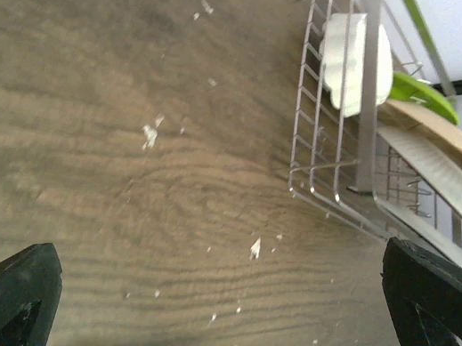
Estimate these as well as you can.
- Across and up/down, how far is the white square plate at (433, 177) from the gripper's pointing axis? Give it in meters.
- Right by 0.251 meters, down by 0.144 meters.
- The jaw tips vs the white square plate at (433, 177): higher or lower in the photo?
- Lower.
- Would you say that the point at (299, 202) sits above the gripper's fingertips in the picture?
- Yes.
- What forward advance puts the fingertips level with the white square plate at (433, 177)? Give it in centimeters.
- 27.6 centimeters.
